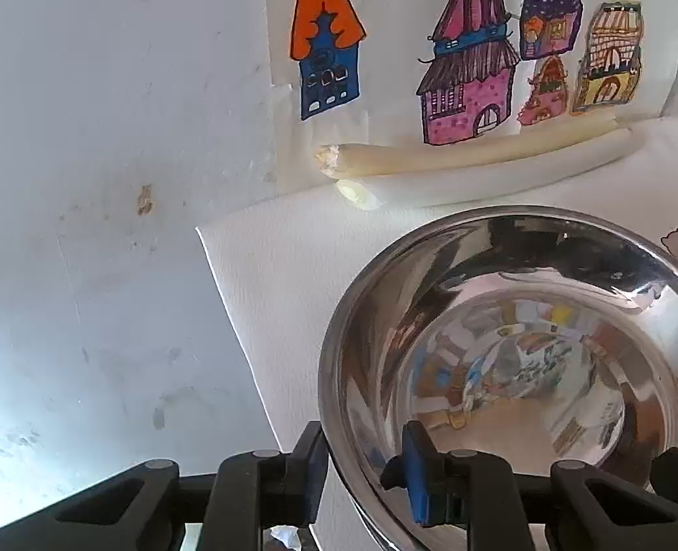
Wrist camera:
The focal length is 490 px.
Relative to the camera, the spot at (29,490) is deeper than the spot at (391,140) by 83 millimeters.
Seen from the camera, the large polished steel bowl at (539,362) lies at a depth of 180 millimeters.
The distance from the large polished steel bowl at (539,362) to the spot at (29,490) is 481 millimeters.
